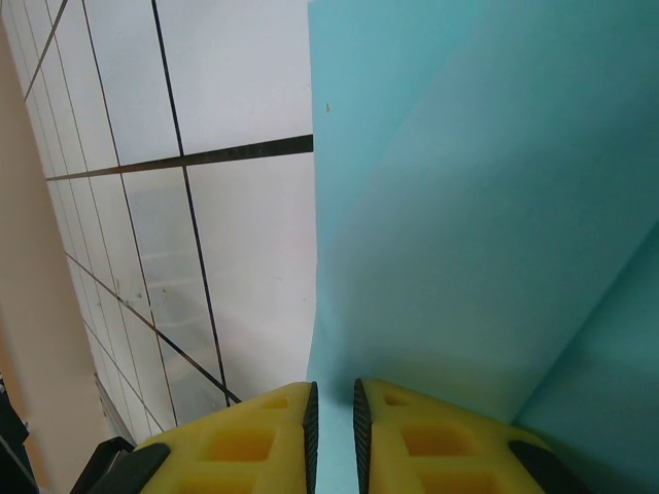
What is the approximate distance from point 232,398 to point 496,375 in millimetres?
137

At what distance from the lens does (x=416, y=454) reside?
0.238 ft

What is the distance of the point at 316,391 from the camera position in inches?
3.46

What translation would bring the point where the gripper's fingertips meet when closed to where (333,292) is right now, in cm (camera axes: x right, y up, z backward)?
(-0.1, 2.5, -0.3)

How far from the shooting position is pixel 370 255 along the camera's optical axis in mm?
84

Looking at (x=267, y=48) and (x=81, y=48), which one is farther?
(x=81, y=48)

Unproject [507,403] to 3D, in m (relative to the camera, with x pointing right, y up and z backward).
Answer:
(0.030, -0.026, -0.068)

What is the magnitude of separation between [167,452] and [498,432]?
53 millimetres

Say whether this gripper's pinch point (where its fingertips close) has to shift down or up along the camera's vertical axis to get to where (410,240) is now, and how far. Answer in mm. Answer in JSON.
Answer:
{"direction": "up", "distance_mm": 36}

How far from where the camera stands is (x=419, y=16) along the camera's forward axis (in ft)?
0.208

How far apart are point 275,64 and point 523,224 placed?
70 mm

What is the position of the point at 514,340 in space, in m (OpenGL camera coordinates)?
(0.029, -0.014, -0.064)

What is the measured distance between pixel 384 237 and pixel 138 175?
17.2 cm

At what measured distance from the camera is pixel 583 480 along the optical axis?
62 mm

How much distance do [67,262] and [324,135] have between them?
2.077ft

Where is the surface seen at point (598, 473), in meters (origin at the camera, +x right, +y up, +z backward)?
(0.040, -0.033, -0.060)

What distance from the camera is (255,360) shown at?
14.8cm

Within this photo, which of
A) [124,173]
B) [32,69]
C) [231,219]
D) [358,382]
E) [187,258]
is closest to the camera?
[358,382]

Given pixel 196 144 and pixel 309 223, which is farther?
pixel 196 144

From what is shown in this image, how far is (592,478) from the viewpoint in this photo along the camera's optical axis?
0.201ft

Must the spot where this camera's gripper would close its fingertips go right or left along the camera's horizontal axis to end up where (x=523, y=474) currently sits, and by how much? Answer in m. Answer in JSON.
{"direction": "right", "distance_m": 0.024}

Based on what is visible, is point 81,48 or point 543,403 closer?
point 543,403

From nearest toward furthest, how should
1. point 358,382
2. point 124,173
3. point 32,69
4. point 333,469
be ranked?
point 358,382 → point 333,469 → point 124,173 → point 32,69

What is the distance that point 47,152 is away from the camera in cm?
47.0

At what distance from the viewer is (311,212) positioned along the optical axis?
0.100 meters

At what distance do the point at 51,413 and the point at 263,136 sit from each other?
0.707 metres

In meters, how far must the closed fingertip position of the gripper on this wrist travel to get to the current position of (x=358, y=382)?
0.009
